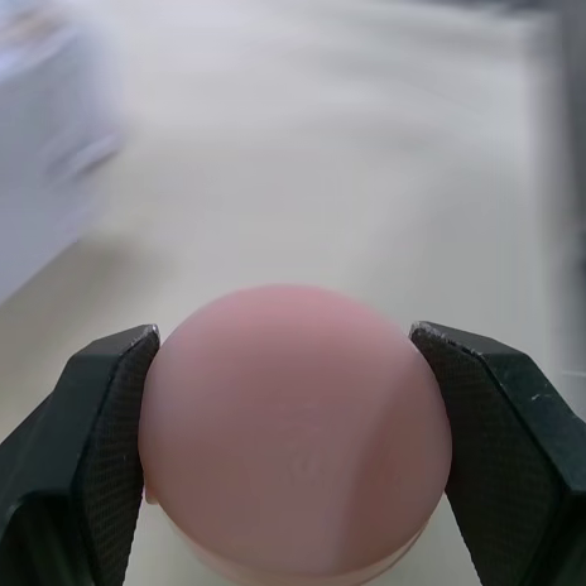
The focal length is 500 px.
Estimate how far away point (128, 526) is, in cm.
7.4
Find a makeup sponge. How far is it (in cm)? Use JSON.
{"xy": [296, 442], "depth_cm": 7.3}
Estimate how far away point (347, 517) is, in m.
0.07
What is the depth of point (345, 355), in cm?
8.0
